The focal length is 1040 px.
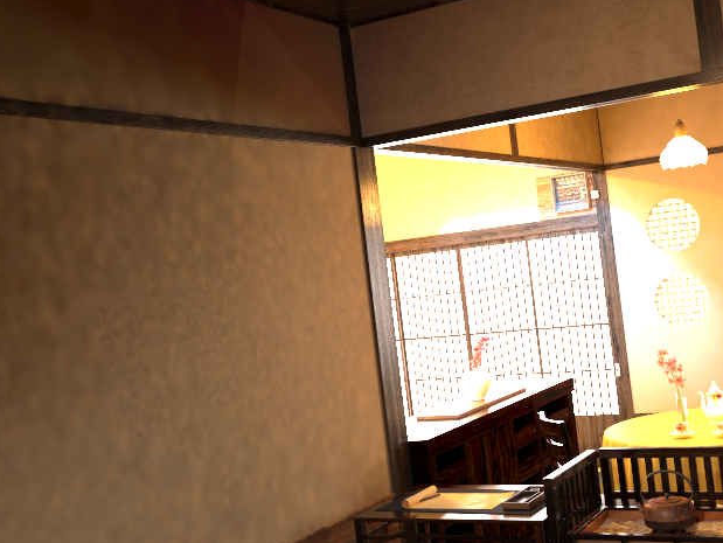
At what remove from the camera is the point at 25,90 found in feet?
10.9

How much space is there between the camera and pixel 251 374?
417 centimetres

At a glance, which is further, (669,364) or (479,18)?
(669,364)

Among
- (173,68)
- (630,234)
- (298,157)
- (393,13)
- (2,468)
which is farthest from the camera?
(630,234)

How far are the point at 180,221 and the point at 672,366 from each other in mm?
3575

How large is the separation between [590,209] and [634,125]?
77 centimetres

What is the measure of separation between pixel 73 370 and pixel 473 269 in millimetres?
8254

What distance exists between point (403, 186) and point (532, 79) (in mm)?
4778

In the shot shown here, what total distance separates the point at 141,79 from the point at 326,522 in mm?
2035

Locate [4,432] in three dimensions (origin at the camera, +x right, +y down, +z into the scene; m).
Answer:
(-1.07, 0.48, 3.12)

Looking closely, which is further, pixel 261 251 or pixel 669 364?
pixel 669 364

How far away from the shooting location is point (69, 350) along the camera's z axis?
11.0 ft

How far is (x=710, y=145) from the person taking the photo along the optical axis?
26.2 feet

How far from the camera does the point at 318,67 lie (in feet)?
15.9

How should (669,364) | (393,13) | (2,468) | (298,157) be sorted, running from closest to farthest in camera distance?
(2,468), (298,157), (393,13), (669,364)

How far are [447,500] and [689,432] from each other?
1953 millimetres

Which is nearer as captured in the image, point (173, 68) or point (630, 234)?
point (173, 68)

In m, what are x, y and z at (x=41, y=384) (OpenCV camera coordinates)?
(-1.00, 0.35, 3.26)

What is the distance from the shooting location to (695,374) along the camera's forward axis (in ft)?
26.7

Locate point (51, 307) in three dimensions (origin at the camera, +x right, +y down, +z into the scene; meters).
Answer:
(-0.99, 0.12, 3.32)

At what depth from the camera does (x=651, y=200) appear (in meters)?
8.25

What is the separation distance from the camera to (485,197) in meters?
8.98

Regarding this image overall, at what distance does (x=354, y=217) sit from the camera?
4981 millimetres
